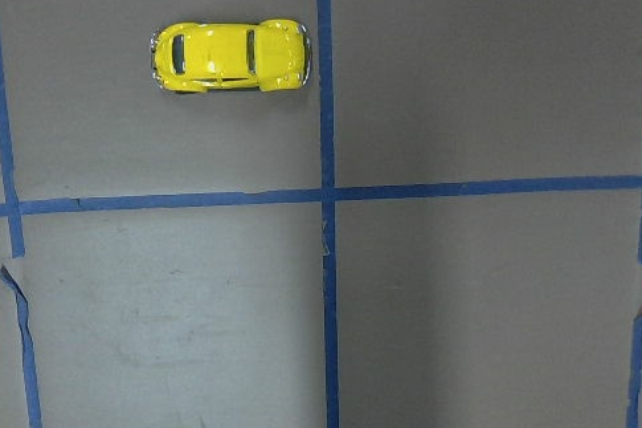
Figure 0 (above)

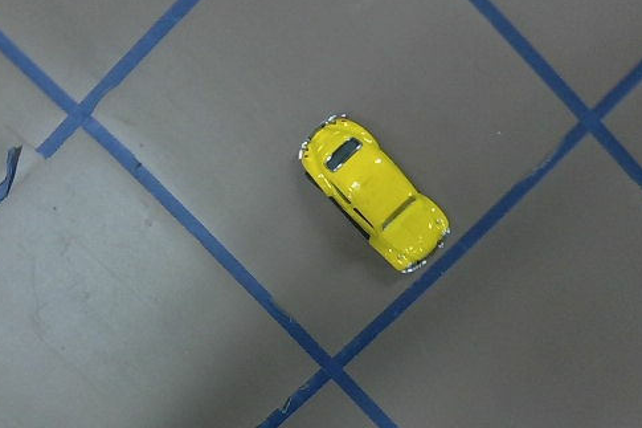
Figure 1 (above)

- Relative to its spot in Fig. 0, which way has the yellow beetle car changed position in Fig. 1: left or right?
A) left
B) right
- B
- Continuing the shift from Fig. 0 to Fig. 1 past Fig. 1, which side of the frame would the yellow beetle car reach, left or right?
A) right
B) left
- A
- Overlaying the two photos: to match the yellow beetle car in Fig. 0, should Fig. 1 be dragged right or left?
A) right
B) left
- B
